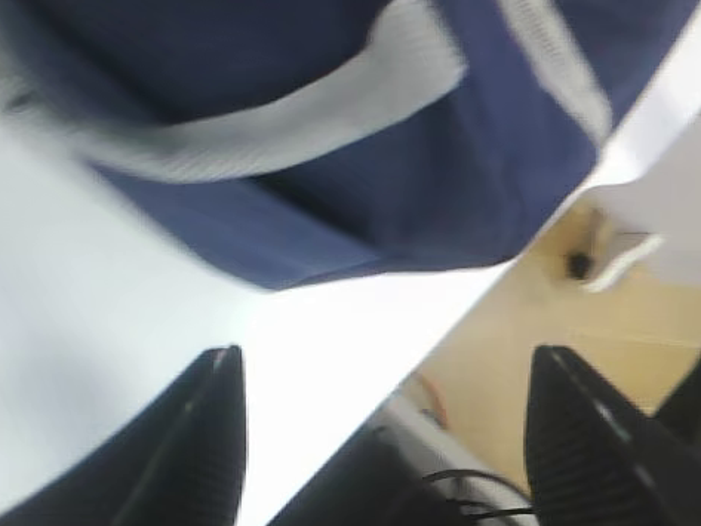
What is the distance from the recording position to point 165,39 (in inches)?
6.23

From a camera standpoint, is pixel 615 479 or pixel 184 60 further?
pixel 184 60

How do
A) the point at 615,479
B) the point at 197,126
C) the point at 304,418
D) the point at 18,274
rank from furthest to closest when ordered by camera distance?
the point at 304,418 → the point at 18,274 → the point at 197,126 → the point at 615,479

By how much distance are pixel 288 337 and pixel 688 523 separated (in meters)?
0.291

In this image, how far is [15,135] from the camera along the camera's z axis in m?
0.298

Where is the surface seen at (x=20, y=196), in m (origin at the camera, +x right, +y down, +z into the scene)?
(-0.133, -0.027, 0.299)

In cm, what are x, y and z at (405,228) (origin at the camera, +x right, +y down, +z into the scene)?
(1.4, -0.9, 19.0)

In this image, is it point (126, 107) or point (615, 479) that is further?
point (126, 107)

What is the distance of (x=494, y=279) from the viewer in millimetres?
424

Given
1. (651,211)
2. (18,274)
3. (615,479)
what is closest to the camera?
(615,479)

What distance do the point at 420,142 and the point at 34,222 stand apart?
0.657ft

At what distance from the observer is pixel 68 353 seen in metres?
0.310

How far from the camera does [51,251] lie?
305mm

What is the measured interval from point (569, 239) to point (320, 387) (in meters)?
1.288

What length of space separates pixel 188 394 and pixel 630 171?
17.35 inches

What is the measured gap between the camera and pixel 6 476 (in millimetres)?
301

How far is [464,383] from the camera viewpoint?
141.6cm

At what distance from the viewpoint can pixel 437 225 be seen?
182mm

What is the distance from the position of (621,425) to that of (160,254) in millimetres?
264

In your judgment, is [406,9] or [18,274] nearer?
[406,9]

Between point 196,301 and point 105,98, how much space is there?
0.563 ft

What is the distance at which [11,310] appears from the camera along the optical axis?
29.9 cm

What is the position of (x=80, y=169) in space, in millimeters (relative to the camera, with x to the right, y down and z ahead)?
(-113, -40, 310)
